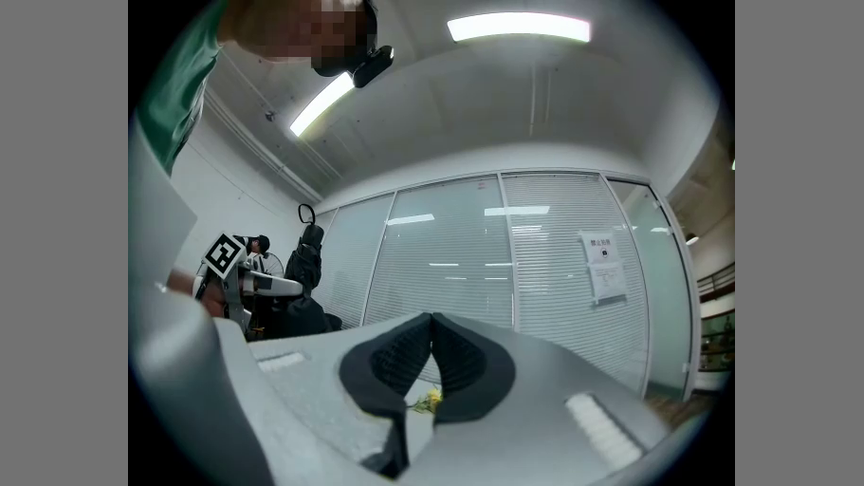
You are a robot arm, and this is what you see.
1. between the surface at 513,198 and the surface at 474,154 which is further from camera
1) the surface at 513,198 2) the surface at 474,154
2
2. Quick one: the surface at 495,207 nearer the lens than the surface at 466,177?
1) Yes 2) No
1
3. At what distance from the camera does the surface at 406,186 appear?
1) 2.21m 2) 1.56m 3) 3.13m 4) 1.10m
2
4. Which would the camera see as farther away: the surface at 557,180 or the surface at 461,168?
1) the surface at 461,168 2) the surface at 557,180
1
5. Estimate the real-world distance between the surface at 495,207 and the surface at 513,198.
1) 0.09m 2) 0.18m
2
